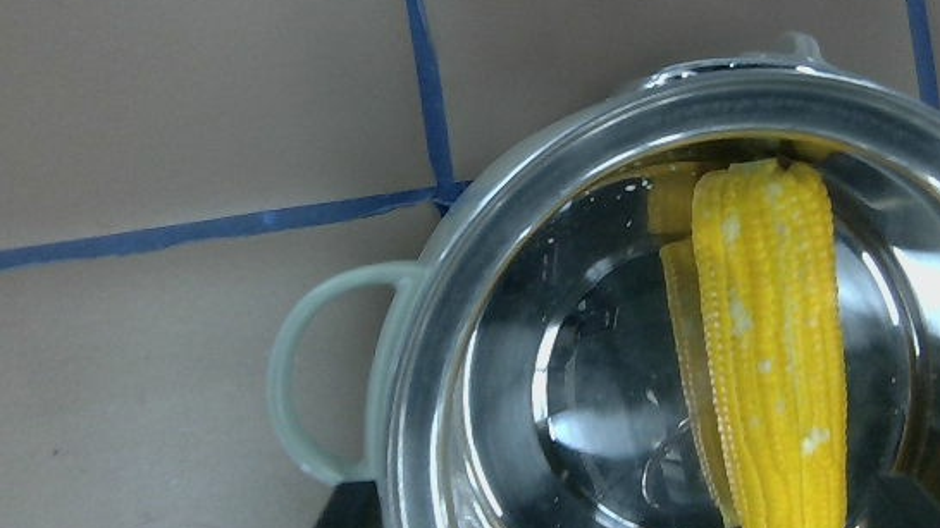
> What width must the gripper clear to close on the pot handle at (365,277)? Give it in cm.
about 3.7 centimetres
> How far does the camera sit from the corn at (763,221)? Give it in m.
about 0.277 metres
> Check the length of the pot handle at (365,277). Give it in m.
about 0.062 metres
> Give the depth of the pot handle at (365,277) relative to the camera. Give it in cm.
about 24.0 centimetres
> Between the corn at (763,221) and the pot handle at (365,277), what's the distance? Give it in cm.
about 13.5 centimetres
